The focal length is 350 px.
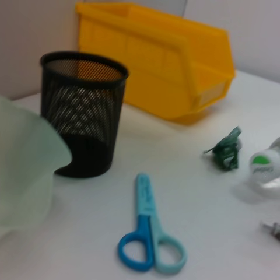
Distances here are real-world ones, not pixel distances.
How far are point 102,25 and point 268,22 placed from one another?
0.458 metres

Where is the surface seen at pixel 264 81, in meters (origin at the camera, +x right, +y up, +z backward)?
(0.271, 0.129, -0.797)

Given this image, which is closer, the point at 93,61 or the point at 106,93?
the point at 106,93

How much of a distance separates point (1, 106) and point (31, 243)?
13.8 cm

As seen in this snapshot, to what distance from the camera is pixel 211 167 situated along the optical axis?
41.8cm

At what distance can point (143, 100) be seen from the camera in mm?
511

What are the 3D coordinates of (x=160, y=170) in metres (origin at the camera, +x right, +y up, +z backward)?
(0.023, -0.033, -0.392)

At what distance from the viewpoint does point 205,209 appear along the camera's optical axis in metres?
0.345

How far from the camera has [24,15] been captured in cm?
43.9

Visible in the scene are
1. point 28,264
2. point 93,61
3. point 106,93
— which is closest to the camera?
point 28,264

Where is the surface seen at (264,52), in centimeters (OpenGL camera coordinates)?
(28.0, 19.8, -82.5)

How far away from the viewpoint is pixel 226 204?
36.0 centimetres

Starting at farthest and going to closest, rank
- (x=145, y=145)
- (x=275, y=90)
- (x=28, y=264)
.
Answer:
(x=275, y=90) → (x=145, y=145) → (x=28, y=264)

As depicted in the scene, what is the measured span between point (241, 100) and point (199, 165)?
28.4cm

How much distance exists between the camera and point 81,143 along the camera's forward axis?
1.085ft

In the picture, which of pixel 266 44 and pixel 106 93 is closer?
pixel 106 93

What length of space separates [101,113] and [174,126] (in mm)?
194

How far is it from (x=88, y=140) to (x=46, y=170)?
0.061 m

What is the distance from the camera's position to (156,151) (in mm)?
425

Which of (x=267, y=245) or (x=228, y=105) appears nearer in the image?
(x=267, y=245)

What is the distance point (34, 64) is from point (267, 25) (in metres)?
0.551

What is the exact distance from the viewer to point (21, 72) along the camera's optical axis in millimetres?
471

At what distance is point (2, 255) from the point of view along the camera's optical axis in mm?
251
